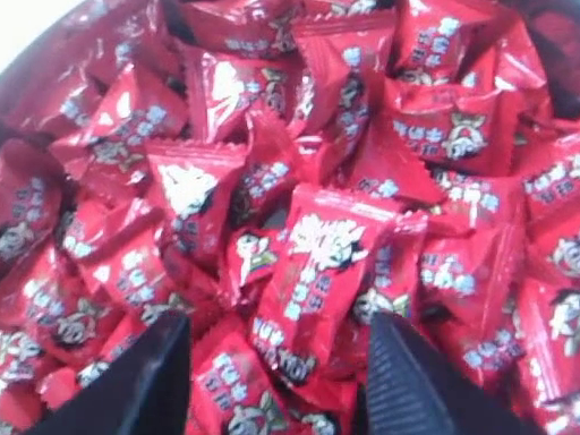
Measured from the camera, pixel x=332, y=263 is 14.3cm away.
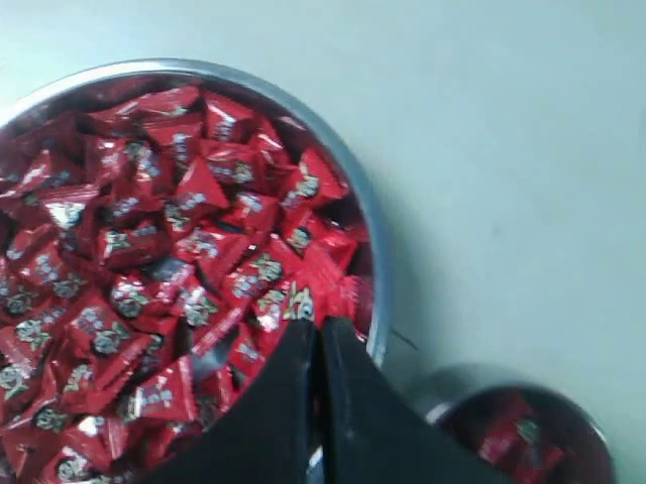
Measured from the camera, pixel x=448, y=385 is 24.4cm away.
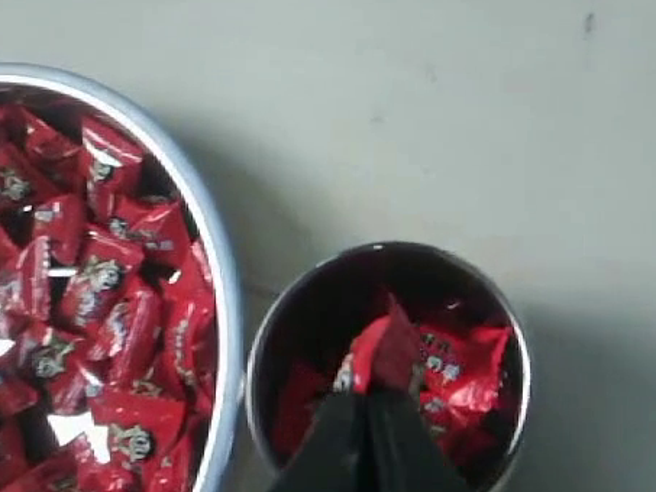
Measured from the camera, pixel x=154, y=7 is 31.0cm away.
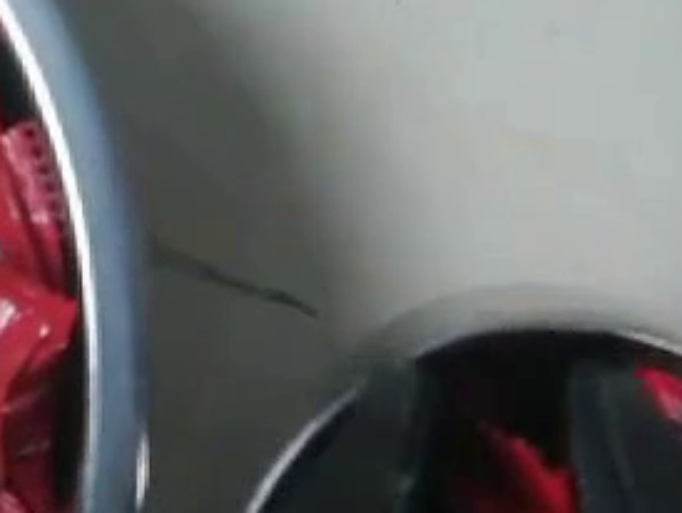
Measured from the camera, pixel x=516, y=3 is 20.3cm away.
